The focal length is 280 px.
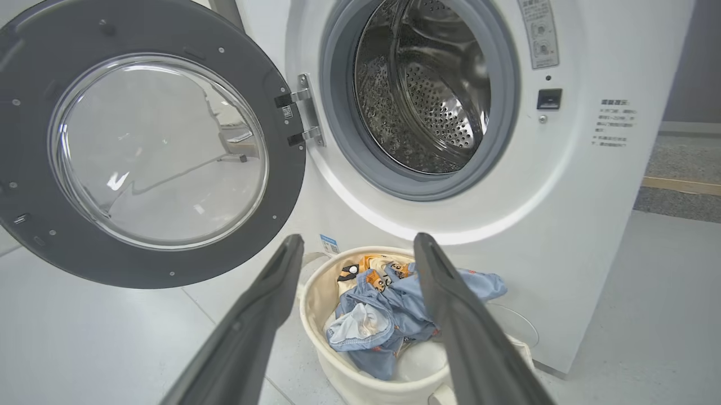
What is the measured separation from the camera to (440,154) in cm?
76.8

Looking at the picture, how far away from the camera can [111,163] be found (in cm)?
38.3

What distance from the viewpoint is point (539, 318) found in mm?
432

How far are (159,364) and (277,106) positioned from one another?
0.699m

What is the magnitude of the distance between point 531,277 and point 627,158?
207 mm

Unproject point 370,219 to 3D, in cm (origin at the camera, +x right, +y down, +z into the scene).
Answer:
(2.5, 3.8, 59.8)

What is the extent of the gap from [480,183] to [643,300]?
0.523m

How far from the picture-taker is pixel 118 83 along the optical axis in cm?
36.1

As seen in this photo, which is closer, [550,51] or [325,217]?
[550,51]

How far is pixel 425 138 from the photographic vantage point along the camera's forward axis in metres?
0.775

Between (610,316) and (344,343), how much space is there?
1.852 ft

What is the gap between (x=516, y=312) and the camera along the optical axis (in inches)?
17.94

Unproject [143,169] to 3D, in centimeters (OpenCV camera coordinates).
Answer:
(-32.3, -4.8, 41.1)

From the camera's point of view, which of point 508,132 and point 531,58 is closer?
point 531,58

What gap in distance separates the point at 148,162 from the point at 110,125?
2.61 inches

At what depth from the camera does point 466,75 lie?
65.4 centimetres

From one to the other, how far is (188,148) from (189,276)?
234 millimetres

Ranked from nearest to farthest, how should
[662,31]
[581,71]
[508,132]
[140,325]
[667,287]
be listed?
[662,31] < [581,71] < [508,132] < [667,287] < [140,325]

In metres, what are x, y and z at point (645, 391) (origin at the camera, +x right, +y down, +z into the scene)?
(0.481, 0.319, 0.430)

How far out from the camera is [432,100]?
72.7 cm

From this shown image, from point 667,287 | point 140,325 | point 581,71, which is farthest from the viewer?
point 140,325

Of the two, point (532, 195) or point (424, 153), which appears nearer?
point (532, 195)

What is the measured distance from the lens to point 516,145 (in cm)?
35.1
